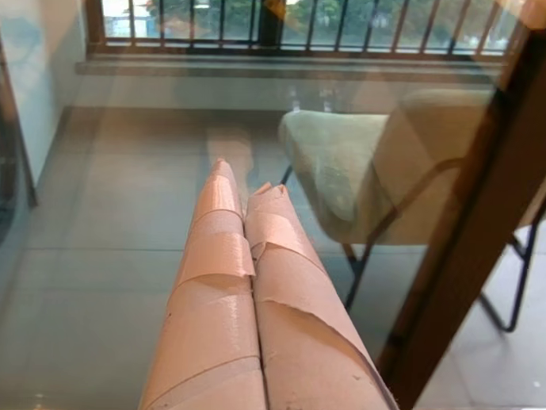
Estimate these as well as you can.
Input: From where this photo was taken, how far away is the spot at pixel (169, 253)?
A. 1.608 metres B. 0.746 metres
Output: B
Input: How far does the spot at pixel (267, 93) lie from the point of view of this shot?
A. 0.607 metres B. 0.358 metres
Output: A
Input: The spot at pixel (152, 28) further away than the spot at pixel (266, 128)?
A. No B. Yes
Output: A
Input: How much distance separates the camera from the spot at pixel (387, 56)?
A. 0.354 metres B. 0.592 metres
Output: B
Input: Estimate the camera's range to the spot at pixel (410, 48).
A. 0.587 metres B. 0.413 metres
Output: A
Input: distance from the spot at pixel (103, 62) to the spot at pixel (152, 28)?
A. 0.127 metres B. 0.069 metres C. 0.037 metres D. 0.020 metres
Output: B
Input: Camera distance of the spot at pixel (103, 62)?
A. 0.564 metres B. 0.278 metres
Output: A
